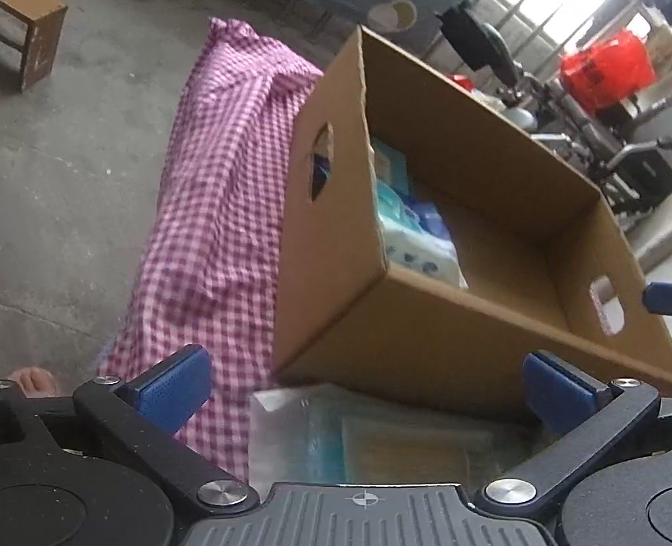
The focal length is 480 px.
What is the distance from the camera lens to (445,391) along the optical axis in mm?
290

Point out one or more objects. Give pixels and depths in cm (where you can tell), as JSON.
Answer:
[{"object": "small wooden stool", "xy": [6, 22], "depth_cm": 76.4}, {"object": "clear plastic packet", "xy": [379, 443]}, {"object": "pink checked tablecloth", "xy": [230, 200], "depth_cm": 33.5}, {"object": "brown cardboard box", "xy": [496, 330], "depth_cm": 24.0}]

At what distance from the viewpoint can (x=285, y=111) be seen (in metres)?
0.443

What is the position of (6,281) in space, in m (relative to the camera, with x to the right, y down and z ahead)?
(-0.507, 0.023, 0.621)

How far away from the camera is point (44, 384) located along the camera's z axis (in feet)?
1.785

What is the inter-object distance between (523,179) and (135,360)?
0.431m

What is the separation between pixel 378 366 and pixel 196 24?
142.4 cm

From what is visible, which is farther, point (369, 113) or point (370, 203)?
point (369, 113)

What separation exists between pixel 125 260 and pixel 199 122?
491 millimetres

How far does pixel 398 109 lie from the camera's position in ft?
1.414

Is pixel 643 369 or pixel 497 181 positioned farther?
pixel 497 181

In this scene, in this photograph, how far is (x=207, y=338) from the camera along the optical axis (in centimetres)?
26.8

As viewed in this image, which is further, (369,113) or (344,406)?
(369,113)

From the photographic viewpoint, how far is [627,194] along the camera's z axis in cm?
125.8

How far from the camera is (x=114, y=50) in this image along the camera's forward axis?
105.3 cm

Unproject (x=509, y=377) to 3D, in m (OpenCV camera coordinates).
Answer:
(0.106, 0.066, 0.282)

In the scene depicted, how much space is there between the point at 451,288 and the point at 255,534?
18.3 cm

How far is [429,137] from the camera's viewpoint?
1.487ft
